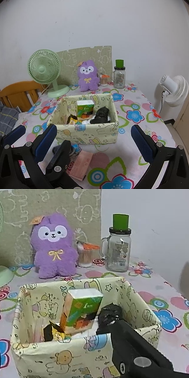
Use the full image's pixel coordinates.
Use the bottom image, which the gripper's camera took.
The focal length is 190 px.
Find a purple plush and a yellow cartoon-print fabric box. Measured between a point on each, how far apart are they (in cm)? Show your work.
Purple plush: at (54, 249), depth ≈ 56.1 cm
Yellow cartoon-print fabric box: at (67, 361), depth ≈ 22.1 cm
Difference across the image ≈ 22.5 cm
Depth difference = 56.1 - 22.1 = 34.0 cm
Total distance = √(difference across the image² + depth difference²) = √(22.5² + 34.0²) = 40.8 cm
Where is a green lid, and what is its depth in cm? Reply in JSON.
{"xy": [121, 222], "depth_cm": 53.7}
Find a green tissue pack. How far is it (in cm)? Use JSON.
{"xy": [81, 309], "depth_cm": 28.3}
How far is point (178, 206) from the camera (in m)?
0.66
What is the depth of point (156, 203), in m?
0.64
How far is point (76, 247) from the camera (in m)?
0.66
